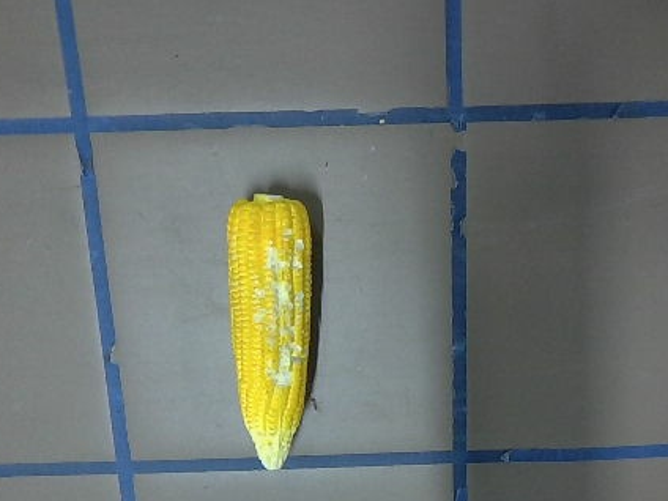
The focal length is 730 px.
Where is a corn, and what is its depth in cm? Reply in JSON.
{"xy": [270, 226], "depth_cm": 43.4}
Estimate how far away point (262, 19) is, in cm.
44.5
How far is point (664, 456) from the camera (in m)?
0.525
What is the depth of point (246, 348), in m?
0.453
